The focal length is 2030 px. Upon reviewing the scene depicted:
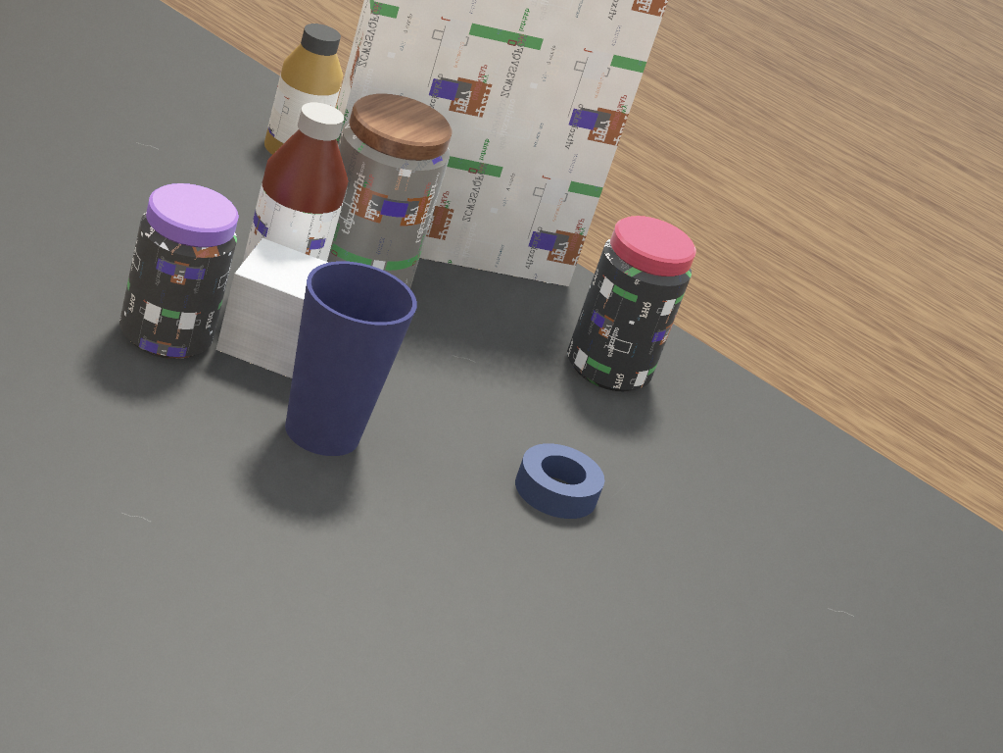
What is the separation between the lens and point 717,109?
13.305 feet

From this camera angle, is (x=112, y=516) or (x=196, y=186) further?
(x=196, y=186)

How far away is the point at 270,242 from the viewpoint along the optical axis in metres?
1.421

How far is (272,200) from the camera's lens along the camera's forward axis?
1413 millimetres

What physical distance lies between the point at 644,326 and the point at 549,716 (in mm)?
374

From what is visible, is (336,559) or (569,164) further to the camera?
(569,164)

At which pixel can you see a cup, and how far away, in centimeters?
[344, 353], 128.9 centimeters

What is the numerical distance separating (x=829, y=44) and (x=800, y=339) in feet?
4.486

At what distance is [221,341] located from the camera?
4.608 ft

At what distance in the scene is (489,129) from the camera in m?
1.534

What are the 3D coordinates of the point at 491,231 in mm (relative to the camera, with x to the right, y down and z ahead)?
(-8, -113, 1585)

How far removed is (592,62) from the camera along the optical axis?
151.0 centimetres

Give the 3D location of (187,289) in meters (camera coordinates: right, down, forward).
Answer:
(-0.209, -0.058, 1.349)

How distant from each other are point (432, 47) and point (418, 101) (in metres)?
0.041

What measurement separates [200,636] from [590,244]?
7.616 ft

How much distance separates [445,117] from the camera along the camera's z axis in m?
1.524

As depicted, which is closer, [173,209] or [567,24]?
[173,209]

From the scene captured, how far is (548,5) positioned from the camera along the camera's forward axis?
4.857ft
